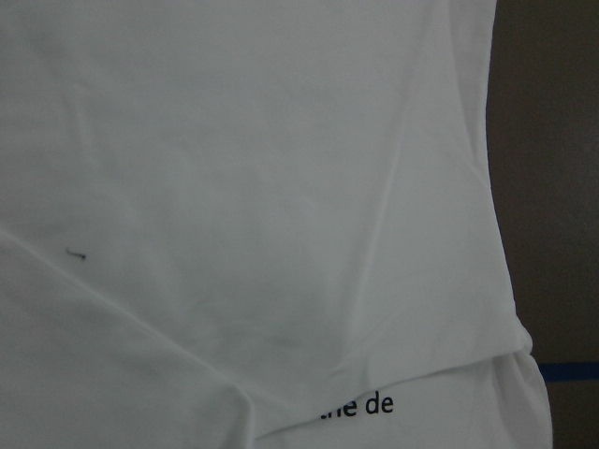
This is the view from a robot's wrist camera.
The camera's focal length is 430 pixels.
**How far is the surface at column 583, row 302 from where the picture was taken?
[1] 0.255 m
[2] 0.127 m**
[1]

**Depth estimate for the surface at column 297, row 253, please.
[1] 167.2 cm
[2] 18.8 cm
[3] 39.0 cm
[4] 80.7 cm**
[2]

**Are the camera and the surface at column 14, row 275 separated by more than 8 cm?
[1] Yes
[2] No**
[1]

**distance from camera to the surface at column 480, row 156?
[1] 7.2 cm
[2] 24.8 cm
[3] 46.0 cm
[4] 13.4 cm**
[2]

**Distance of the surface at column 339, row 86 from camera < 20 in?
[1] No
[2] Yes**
[2]

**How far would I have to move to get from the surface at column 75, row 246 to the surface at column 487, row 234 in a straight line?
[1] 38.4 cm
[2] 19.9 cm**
[2]

